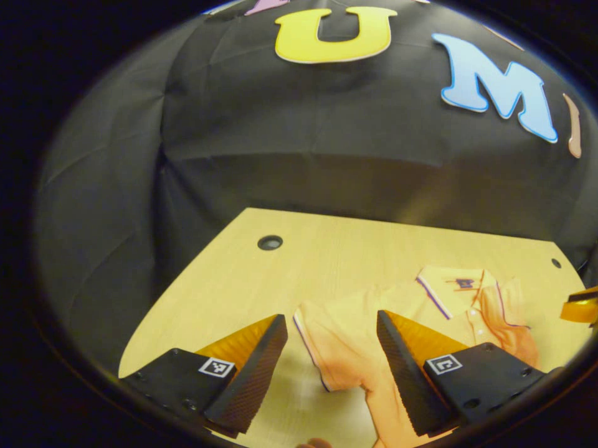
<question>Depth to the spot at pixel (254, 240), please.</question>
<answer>roughly 44.2 centimeters</answer>
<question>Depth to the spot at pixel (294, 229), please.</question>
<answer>roughly 47.3 centimeters</answer>
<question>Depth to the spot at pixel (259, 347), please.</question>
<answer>roughly 9.4 centimeters</answer>
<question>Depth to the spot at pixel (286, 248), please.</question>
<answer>roughly 41.1 centimeters</answer>
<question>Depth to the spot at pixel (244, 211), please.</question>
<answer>roughly 56.7 centimeters</answer>
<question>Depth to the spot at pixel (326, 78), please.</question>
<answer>roughly 37.0 centimeters</answer>
